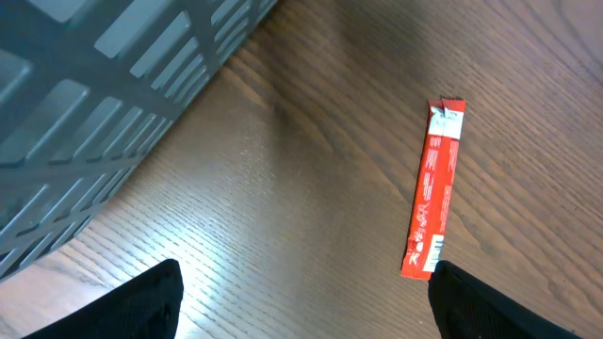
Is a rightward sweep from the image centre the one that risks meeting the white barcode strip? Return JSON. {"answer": "yes"}
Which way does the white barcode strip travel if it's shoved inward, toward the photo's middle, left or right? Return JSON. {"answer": "left"}
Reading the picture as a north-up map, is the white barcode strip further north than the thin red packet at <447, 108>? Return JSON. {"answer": "no"}
